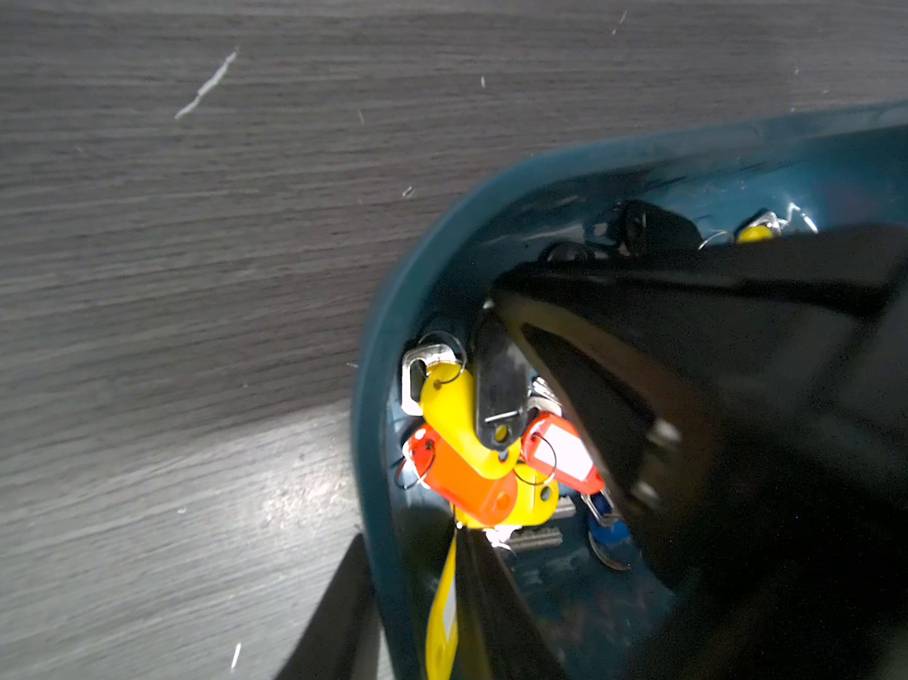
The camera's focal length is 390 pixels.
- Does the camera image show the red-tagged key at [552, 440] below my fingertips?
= no
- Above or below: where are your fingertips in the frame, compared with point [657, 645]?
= above
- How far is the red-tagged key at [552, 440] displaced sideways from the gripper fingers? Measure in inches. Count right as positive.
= 1.8
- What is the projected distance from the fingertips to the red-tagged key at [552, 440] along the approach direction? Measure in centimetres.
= 3.6
